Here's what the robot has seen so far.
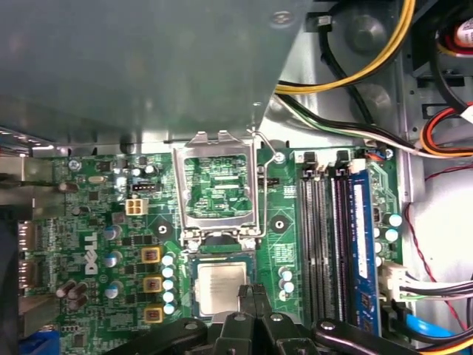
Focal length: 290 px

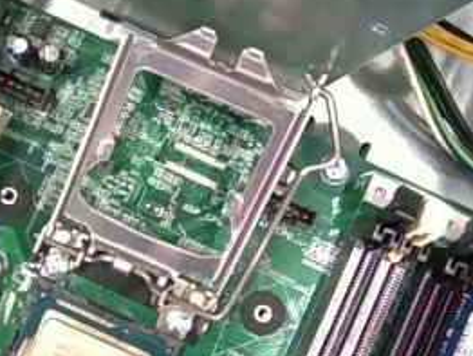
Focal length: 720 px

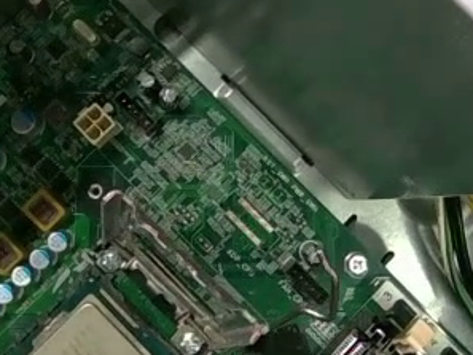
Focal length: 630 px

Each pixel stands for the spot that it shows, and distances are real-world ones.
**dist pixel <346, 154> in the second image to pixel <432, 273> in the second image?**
approximately 4 centimeters

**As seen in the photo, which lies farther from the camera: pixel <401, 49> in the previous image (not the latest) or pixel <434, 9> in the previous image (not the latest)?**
pixel <401, 49> in the previous image (not the latest)

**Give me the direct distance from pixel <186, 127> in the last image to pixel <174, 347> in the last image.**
approximately 7 centimeters

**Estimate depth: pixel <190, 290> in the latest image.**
approximately 21 centimeters

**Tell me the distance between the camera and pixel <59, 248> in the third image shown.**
approximately 20 centimeters

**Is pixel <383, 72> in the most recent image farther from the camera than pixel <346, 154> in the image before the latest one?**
no

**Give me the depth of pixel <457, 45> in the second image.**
approximately 18 centimeters

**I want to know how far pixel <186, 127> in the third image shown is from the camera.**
approximately 21 centimeters

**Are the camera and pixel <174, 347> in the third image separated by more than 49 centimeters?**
no

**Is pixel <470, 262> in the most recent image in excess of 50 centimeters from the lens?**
no

